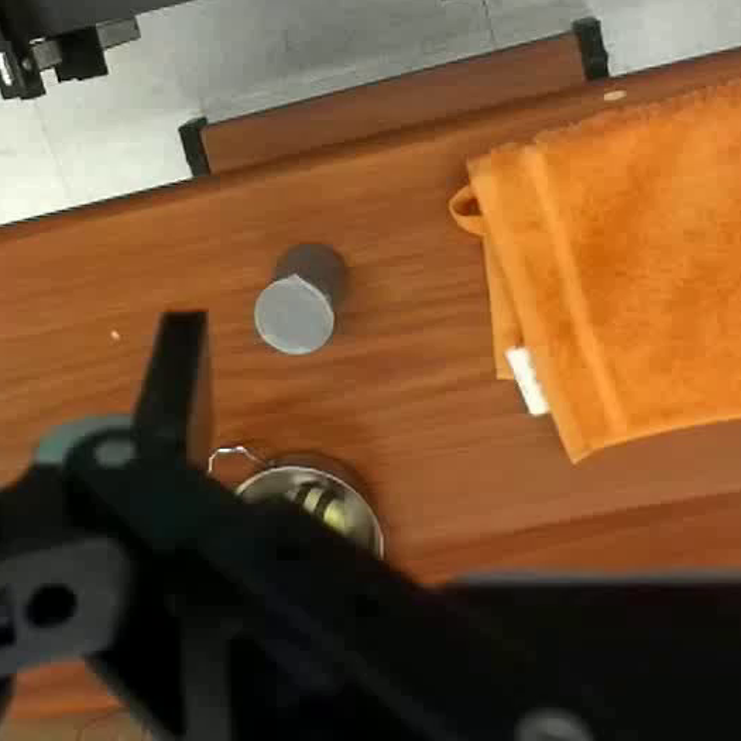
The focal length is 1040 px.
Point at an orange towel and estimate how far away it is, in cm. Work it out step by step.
Location: (658, 220)
Opposite edges: (624, 106), (705, 422)
Apparent span = √((705 - 624)² + (422 - 106)²) = 326 px
Physical span ≈ 17.8 cm
Depth = focal length × physical span / apparent span = 1040 × 17.8 / 326 = 56.8 cm
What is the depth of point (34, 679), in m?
0.73
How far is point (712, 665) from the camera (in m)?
0.09
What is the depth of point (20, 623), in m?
0.11
